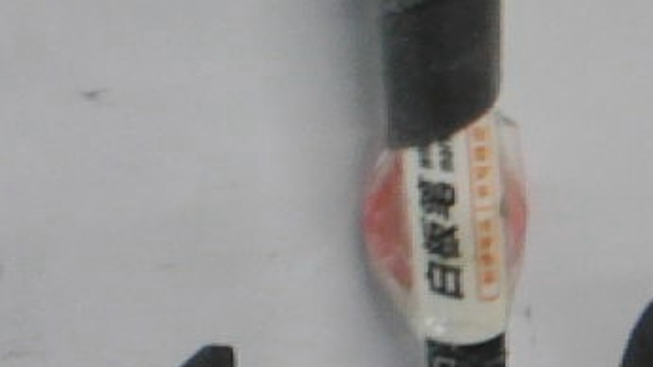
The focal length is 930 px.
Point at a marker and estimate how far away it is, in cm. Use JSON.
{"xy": [445, 205], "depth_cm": 14.9}
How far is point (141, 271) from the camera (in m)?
0.174
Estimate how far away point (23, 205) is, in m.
0.168
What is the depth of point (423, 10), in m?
0.137
